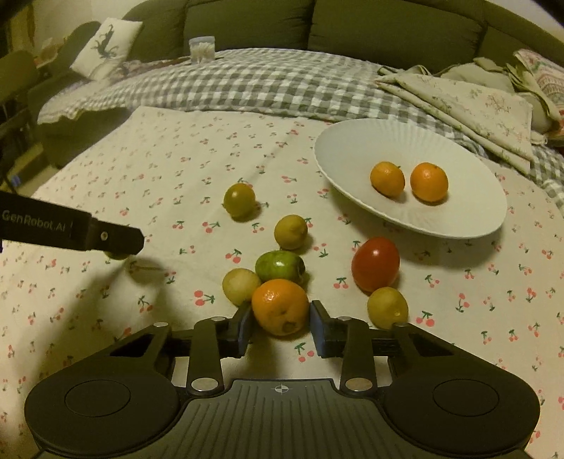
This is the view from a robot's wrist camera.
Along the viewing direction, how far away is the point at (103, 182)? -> 29.9 cm.
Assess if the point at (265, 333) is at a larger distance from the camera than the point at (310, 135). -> No.
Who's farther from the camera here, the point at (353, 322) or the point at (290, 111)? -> The point at (290, 111).
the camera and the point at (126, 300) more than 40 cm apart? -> No.
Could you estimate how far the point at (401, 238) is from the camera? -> 21.4 cm.
